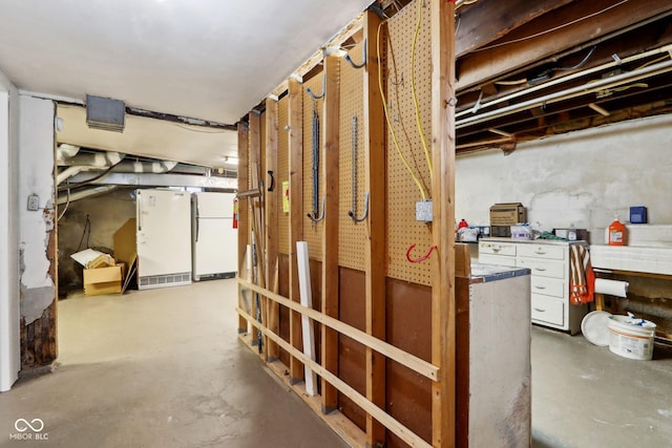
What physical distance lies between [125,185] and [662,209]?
753cm

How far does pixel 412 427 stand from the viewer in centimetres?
156

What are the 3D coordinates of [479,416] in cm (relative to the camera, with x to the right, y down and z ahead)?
(66, 89, 140)

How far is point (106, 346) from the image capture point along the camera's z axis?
3201mm

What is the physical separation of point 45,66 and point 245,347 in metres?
2.87

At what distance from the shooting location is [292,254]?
2.39 m

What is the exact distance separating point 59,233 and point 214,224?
9.13ft

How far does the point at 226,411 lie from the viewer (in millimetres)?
2121

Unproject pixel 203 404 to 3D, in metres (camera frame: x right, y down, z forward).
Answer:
(-0.97, 1.32, 2.21)

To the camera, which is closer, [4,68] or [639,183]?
[4,68]

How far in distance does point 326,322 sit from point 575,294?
292cm

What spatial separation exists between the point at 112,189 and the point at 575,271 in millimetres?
7749

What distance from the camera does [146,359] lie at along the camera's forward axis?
2.91 metres

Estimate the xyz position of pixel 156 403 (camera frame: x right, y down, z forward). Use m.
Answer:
(-1.31, 1.32, 2.22)

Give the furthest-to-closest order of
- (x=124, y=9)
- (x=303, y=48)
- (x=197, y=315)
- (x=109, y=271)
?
(x=109, y=271)
(x=197, y=315)
(x=303, y=48)
(x=124, y=9)

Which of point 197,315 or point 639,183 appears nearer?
point 639,183

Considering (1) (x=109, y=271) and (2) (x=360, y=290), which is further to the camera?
(1) (x=109, y=271)

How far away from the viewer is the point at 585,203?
362 cm

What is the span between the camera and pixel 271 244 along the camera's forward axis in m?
2.79

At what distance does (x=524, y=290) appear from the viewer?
1601mm

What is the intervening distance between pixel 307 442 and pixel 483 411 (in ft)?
3.45

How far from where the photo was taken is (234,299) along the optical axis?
504 cm

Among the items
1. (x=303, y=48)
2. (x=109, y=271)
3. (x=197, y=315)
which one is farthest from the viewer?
(x=109, y=271)
